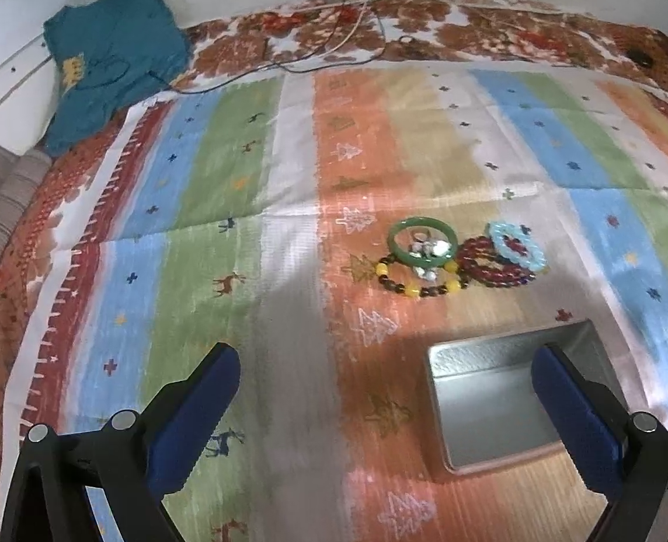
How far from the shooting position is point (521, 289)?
1.069 feet

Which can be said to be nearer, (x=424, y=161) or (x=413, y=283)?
(x=413, y=283)

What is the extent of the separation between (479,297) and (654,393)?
211mm

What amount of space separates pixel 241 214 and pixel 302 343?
185mm

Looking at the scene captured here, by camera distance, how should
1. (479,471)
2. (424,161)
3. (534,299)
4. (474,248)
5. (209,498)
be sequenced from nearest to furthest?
(479,471) < (209,498) < (534,299) < (474,248) < (424,161)

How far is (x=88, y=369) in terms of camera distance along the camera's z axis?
0.999 feet

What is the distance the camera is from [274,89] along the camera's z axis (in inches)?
23.36

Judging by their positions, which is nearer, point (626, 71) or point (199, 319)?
point (199, 319)

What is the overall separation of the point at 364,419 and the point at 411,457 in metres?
0.048

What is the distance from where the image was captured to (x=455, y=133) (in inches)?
18.84

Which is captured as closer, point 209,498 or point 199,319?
point 209,498

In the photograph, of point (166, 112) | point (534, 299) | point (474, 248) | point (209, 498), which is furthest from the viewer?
point (166, 112)

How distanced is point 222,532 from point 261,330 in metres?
0.184

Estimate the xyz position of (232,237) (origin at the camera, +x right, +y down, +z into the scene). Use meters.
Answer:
(-0.115, -0.036, 0.390)

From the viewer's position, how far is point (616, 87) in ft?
1.908

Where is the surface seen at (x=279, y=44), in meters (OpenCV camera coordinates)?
(-0.147, -0.525, 0.719)

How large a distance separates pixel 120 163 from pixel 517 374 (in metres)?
0.645

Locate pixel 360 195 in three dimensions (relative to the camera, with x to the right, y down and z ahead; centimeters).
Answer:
(3.1, -8.9, 41.6)

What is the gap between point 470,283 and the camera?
0.337 meters

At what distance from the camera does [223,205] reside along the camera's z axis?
1.398 ft

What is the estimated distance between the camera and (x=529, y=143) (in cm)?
45.4

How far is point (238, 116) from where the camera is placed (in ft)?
1.813

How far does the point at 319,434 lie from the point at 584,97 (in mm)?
775
